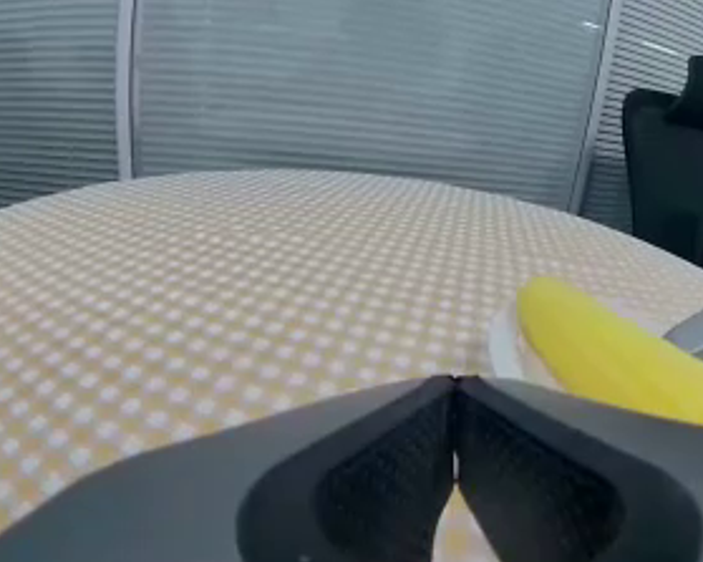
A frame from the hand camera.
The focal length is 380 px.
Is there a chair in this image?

yes

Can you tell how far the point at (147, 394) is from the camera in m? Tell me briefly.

Around 0.233 m.

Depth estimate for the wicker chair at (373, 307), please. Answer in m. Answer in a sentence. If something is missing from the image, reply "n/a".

n/a

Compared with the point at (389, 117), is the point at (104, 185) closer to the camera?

yes

